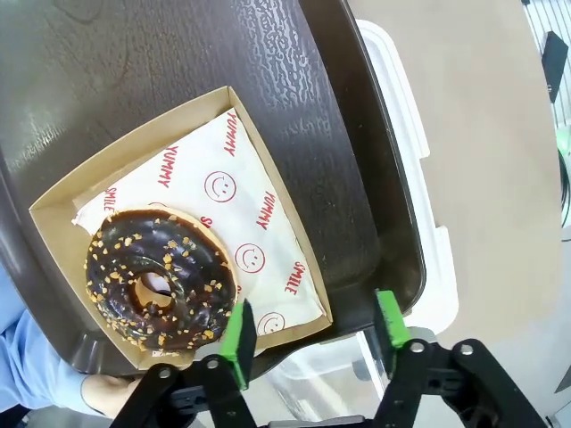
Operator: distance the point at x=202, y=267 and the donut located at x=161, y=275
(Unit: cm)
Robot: Roughly 2.4 cm.
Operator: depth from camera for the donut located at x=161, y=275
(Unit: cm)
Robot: 15.7 cm or so.
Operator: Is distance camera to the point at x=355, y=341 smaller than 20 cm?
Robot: No.
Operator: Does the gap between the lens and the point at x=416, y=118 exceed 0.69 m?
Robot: No.
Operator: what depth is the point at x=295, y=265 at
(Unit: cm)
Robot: Maybe 16.7 cm.
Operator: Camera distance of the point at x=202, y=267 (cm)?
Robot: 15.3 cm.
